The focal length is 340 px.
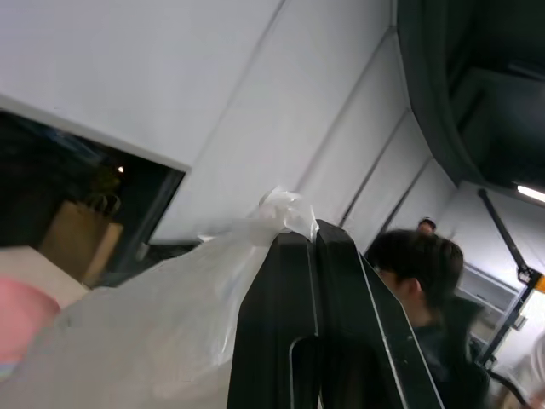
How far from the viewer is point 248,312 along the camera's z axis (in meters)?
0.07

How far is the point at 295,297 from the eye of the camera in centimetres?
6.5

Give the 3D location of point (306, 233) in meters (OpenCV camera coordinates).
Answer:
(0.009, 0.008, 0.092)

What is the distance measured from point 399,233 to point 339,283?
32.54 inches

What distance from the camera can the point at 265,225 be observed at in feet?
0.34

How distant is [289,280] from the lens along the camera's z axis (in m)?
0.07

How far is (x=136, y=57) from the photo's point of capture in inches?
34.06

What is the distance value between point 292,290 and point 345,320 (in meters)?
0.01

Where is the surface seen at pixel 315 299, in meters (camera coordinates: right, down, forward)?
(0.009, 0.019, 0.067)

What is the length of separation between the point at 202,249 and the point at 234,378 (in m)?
0.08

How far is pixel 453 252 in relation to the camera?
79.6cm

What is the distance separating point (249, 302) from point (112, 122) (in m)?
0.96

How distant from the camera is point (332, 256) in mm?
75

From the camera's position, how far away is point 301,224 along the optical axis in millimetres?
95

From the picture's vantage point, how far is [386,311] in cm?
6.4

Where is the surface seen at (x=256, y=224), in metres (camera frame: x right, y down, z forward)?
(-0.005, 0.006, 0.105)
